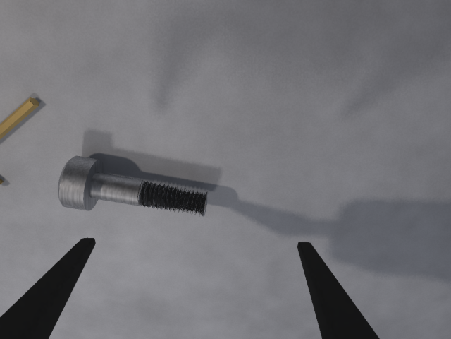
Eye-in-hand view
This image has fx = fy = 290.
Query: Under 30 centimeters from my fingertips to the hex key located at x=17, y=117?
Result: Yes.
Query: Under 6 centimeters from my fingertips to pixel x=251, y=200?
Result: No.
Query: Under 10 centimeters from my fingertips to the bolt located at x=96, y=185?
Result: Yes.
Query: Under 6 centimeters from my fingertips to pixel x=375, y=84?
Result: No.
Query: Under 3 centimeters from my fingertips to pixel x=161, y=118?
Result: No.
